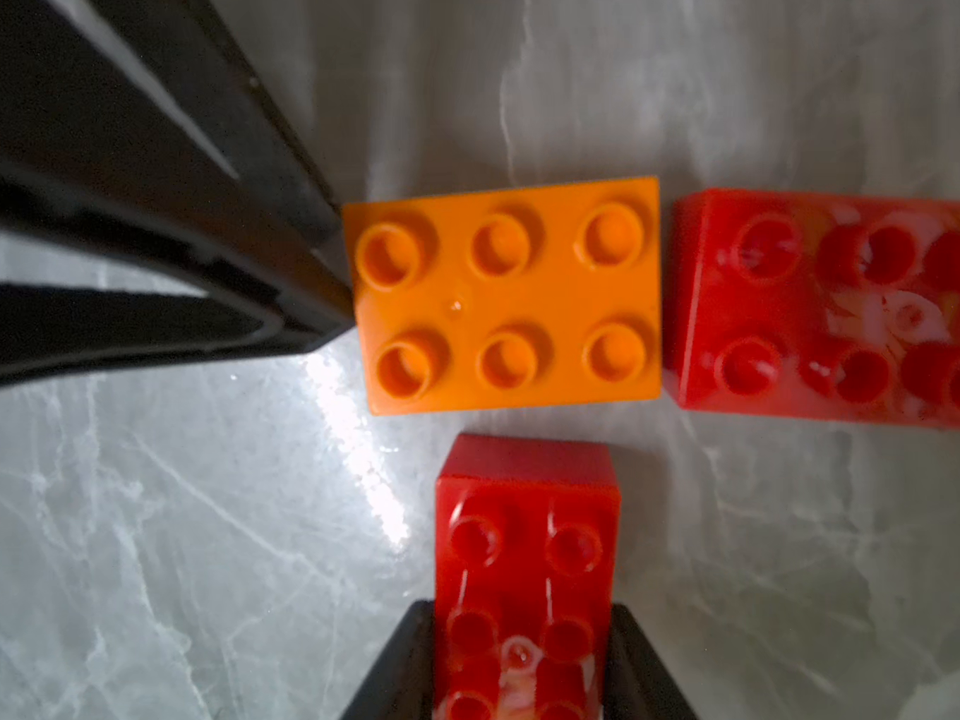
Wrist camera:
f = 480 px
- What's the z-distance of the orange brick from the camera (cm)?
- Somewhere near 7.3 cm.
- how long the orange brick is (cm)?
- About 4.7 cm, I think.
